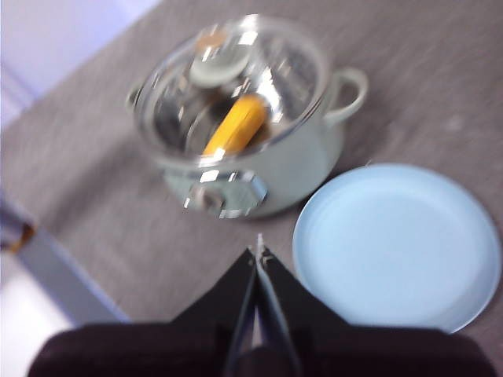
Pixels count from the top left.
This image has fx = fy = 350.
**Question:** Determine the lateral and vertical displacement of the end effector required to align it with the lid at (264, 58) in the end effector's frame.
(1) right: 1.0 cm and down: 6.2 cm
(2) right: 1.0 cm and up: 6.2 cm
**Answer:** 2

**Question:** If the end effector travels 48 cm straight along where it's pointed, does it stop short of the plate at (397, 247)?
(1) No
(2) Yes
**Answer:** 1

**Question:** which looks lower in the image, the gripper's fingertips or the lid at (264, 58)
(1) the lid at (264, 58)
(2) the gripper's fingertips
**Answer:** 2

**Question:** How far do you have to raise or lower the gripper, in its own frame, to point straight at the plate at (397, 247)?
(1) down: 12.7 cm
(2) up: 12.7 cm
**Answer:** 1

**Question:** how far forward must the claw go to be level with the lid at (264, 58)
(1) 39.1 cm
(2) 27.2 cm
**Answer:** 1

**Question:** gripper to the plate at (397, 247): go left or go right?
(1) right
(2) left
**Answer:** 1

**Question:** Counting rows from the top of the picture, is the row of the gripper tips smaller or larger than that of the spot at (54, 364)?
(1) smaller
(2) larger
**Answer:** 1

